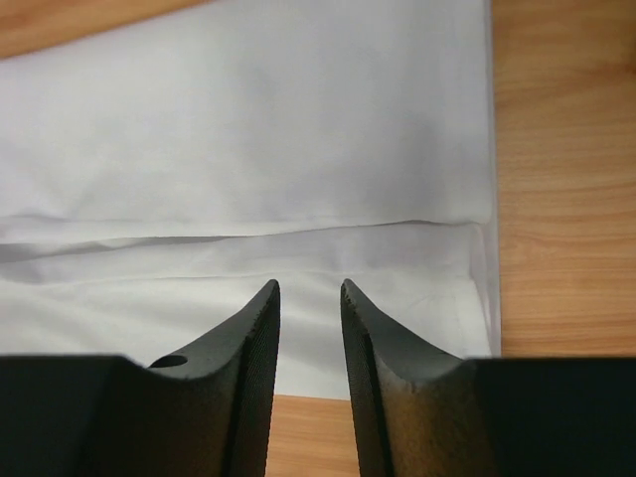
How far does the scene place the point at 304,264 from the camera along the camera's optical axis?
207 mm

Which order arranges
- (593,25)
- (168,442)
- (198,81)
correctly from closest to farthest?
1. (168,442)
2. (593,25)
3. (198,81)

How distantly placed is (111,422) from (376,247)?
0.17m

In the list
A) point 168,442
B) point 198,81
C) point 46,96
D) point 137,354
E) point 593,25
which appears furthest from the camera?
point 137,354

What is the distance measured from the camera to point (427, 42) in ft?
0.50

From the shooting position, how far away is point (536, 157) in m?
0.16

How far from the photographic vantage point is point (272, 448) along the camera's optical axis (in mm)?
273

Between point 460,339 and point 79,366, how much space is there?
0.20 meters

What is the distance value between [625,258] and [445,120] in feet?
0.32

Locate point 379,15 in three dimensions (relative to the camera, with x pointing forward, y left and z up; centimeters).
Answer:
(15.3, -2.6, 8.9)

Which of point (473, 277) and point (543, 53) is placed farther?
point (473, 277)

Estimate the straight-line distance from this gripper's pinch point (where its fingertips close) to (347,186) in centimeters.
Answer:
5.9

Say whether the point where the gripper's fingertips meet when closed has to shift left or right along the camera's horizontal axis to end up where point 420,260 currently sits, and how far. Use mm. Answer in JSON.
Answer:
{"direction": "right", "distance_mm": 54}

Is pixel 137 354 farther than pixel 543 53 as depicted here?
Yes

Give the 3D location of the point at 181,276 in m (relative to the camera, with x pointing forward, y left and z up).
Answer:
(0.233, 0.080, -0.024)

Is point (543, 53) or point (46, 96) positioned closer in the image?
point (543, 53)

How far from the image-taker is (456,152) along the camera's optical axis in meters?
0.17

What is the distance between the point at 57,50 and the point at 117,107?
0.138 ft

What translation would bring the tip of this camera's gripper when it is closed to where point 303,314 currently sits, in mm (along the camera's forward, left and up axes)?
(70, 5, -24)

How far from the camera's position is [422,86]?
15.9 cm

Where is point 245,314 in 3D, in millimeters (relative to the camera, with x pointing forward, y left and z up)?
(107, 19, -22)

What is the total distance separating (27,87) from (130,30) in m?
0.08

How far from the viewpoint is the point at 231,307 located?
0.23 metres

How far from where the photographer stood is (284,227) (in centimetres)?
20.1

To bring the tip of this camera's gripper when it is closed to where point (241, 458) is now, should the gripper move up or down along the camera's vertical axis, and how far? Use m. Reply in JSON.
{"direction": "down", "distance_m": 0.021}

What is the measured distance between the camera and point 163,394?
43 mm

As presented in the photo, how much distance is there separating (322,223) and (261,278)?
2.00 inches
